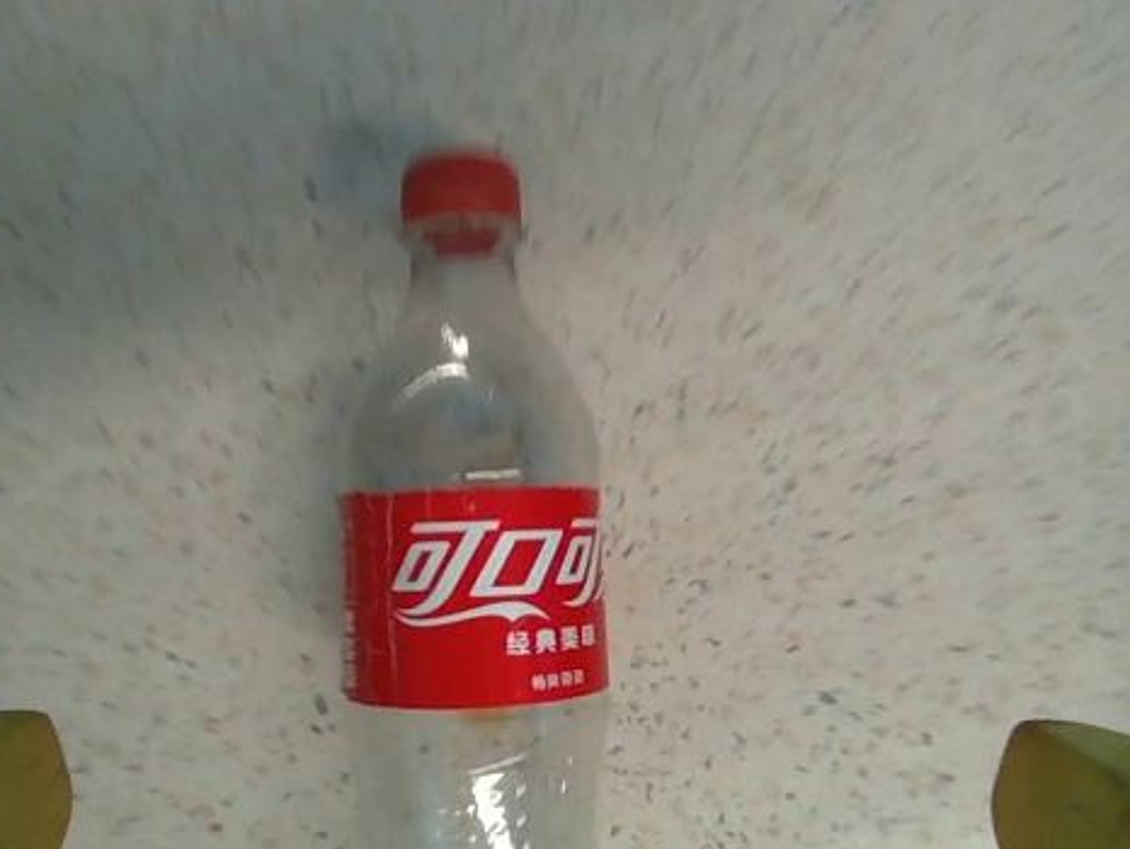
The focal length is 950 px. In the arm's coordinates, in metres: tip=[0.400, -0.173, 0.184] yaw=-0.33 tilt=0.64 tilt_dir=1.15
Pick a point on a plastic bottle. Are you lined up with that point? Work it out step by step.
Plastic bottle: at (474, 668)
Spot straight below the gripper: (494, 674)
Offset right in the picture ≈ -0.004 m
Offset up in the picture ≈ 0.002 m
Picture right, in the arm's axes = (cos(yaw), sin(yaw)) = (cos(-0.33), sin(-0.33)) = (0.946, -0.324)
Picture up, in the arm's axes = (-sin(yaw), cos(yaw)) = (0.324, 0.946)
Move = offset right × picture right + offset up × picture up = -0.004 × (0.946, -0.324) + 0.002 × (0.324, 0.946) = (-0.003, 0.003) m
New position = tip + move = (0.400, -0.173) + (-0.003, 0.003) = (0.397, -0.170) m
Distance to move = √((-0.003)² + 0.003²) = 0.004 m
Lined up (within 0.02 m)? 0.004 < 0.02, so yes
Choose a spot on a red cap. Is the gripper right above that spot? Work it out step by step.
Red cap: at (447, 180)
Spot straight below the gripper: (494, 674)
Offset right in the picture ≈ -0.012 m
Offset up in the picture ≈ 0.113 m
Picture right, in the arm's axes = (cos(yaw), sin(yaw)) = (cos(-0.33), sin(-0.33)) = (0.946, -0.324)
Picture up, in the arm's axes = (-sin(yaw), cos(yaw)) = (0.324, 0.946)
Move = offset right × picture right + offset up × picture up = -0.012 × (0.946, -0.324) + 0.113 × (0.324, 0.946) = (0.025, 0.111) m
New position = tip + move = (0.400, -0.173) + (0.025, 0.111) = (0.425, -0.062) m
Distance to move = √(0.025² + 0.111²) = 0.114 m
Lined up (within 0.02 m)? 0.114 ≥ 0.02, so no
